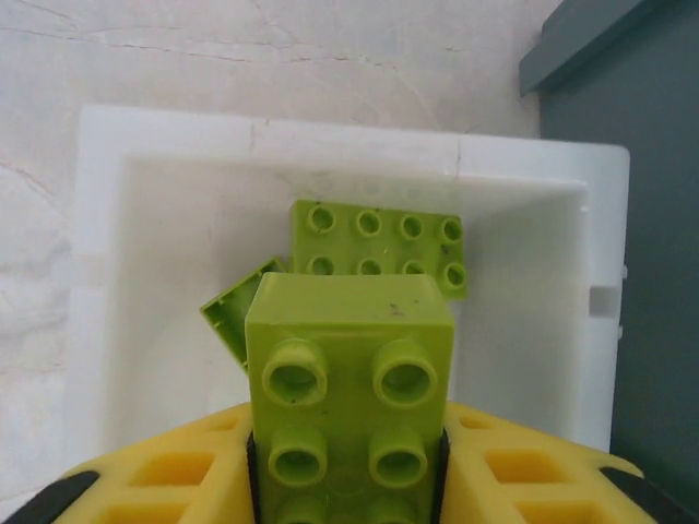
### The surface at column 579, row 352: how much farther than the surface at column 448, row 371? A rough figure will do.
0.03 m

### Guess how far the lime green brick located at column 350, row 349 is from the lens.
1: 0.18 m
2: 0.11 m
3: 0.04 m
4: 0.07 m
4: 0.07 m

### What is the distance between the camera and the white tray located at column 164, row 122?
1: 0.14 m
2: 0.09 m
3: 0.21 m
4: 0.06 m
2: 0.09 m

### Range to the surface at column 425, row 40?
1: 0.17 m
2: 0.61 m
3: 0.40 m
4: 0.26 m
1: 0.17 m

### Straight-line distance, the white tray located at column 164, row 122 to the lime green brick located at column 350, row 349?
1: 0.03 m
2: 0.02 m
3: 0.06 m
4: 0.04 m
3: 0.06 m

